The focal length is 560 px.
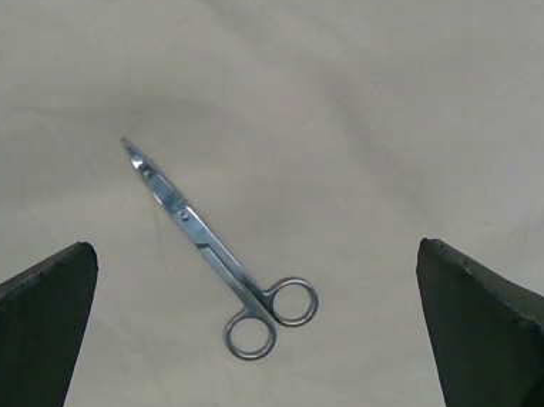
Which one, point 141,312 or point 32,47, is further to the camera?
point 141,312

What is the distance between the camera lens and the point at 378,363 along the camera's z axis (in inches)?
12.63

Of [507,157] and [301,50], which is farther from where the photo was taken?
[507,157]

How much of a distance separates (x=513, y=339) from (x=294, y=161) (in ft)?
0.653

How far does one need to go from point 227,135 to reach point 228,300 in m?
0.087

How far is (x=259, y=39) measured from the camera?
0.865 feet

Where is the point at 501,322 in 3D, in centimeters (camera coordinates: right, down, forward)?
(3.9, 2.0, 9.4)

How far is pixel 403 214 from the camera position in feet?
0.984

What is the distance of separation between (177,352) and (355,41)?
0.605ft

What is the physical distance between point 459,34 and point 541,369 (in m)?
0.236

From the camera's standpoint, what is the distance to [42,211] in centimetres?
26.8

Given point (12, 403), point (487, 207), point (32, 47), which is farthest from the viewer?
point (487, 207)

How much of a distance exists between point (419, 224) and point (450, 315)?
0.614 feet

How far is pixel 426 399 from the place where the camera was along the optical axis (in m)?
0.333

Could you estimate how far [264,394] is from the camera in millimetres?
314

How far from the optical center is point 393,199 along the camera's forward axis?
0.297 m

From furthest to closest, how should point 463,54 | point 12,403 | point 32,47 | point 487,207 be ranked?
point 487,207
point 463,54
point 32,47
point 12,403

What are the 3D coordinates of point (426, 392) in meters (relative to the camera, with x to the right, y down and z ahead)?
(0.091, 0.110, 0.331)

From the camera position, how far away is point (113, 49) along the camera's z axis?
25.4 cm

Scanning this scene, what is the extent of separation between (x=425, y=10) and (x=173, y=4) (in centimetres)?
12.6

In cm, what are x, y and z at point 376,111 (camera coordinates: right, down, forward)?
(5.4, -4.8, 28.3)

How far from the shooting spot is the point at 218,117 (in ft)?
0.887

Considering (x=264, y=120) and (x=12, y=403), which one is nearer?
(x=12, y=403)
